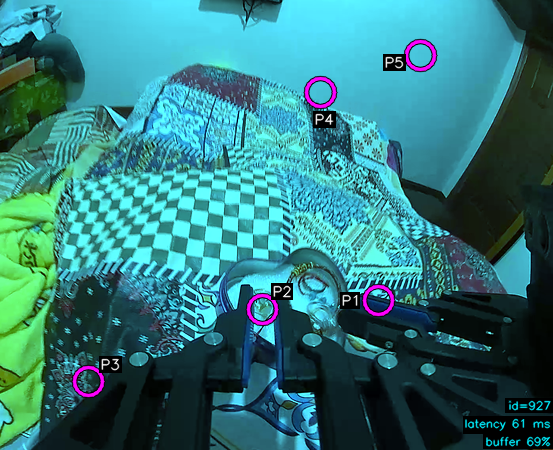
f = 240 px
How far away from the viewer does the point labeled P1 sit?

13.9 centimeters

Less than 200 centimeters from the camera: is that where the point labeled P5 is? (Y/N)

Y

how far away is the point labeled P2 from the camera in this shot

16.5 centimeters

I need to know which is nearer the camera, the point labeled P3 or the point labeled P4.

the point labeled P3

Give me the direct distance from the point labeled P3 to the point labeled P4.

153.4 centimeters

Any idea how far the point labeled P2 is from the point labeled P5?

172.2 centimeters

